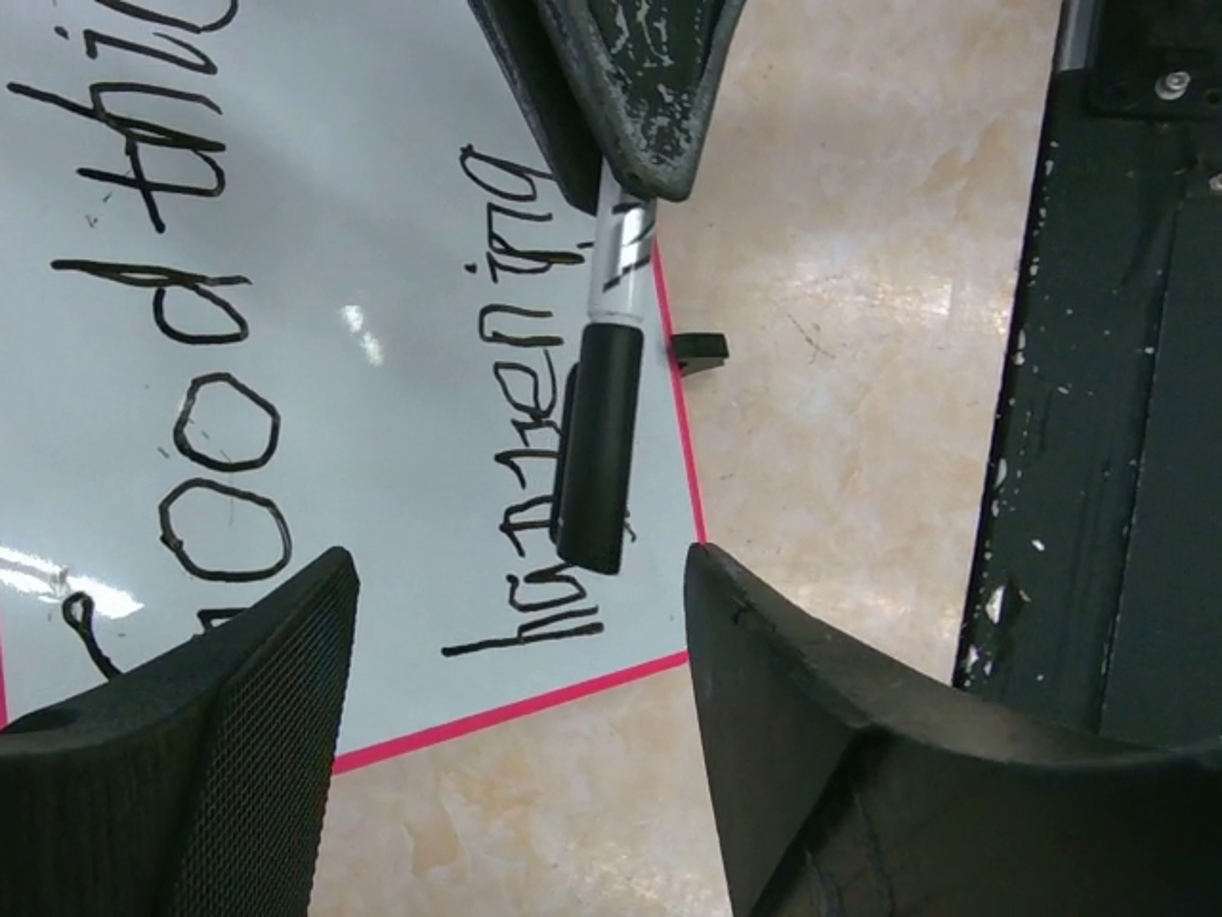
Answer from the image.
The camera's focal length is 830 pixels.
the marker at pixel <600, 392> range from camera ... 13.7 centimeters
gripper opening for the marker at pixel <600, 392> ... 1.1 centimeters
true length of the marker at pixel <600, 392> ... 6.3 centimeters
